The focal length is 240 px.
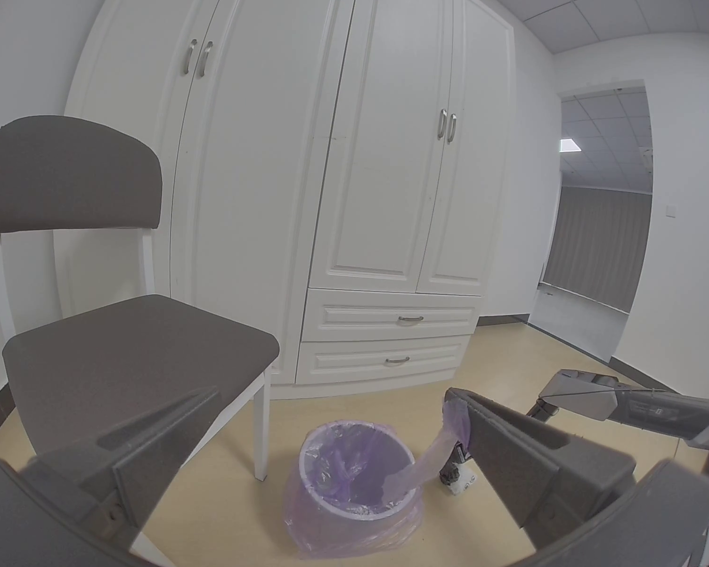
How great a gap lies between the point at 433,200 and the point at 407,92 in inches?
14.61

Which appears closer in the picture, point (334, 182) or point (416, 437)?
point (334, 182)

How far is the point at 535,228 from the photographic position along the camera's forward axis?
197.8 cm

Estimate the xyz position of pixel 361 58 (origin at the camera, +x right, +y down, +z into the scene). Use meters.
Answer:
(0.037, -0.670, 0.565)

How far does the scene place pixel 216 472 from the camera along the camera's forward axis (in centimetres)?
48.5

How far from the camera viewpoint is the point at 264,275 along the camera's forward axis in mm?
667

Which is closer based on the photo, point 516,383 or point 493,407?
point 493,407

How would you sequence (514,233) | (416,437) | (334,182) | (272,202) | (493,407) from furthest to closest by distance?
(514,233) → (416,437) → (334,182) → (272,202) → (493,407)

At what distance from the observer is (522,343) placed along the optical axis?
1800 mm

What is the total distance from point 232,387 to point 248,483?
444mm

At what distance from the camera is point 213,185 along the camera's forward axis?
539 mm

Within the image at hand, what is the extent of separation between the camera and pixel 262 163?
0.571m

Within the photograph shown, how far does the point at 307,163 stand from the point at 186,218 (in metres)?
0.358

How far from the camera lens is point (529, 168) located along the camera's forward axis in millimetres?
1738

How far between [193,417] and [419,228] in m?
0.832

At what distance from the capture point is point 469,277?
982 millimetres

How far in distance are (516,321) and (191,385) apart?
2.825m

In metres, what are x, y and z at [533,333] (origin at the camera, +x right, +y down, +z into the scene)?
(1.724, 0.490, 2.067)

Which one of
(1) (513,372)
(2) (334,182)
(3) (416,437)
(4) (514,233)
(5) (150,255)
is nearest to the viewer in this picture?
(5) (150,255)

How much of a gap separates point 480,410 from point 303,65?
80.2 centimetres

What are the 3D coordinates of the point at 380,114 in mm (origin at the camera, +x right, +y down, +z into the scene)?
(88, -507, 644)

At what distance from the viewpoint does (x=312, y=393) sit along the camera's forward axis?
2.848 feet

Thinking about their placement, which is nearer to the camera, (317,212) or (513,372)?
(317,212)
